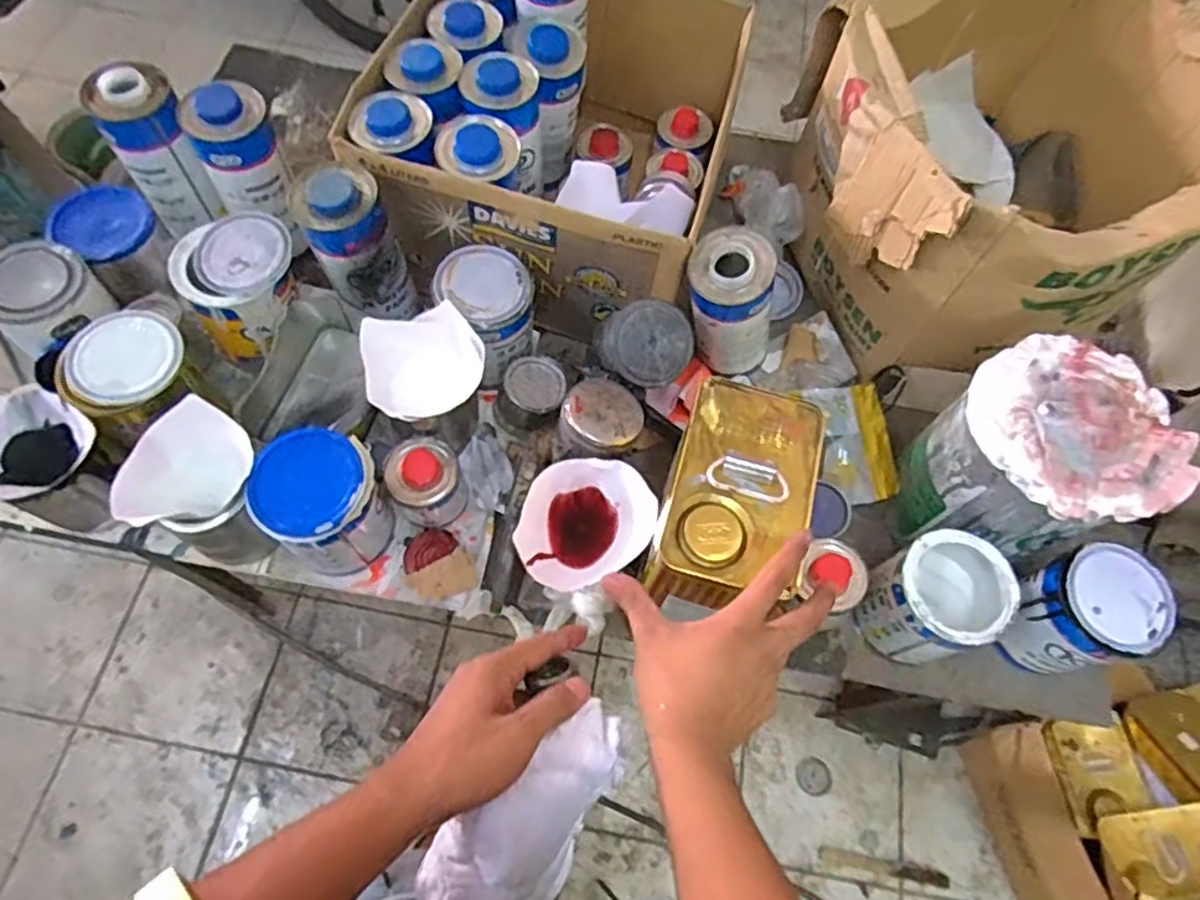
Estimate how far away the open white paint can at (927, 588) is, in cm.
68.0
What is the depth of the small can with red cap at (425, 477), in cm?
71.5
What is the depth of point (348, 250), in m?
0.70
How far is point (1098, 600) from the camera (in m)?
0.62
